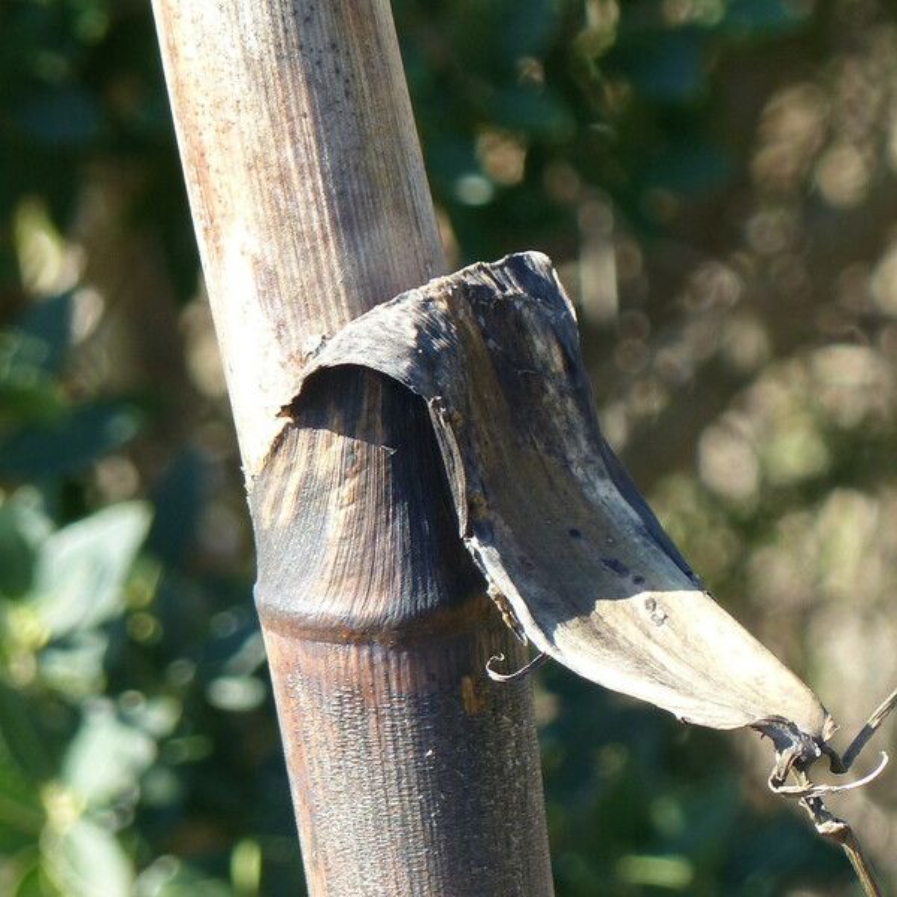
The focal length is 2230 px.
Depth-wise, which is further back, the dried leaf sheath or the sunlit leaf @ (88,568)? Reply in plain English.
I think the sunlit leaf.
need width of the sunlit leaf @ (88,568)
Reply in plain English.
About 1.7 cm across.
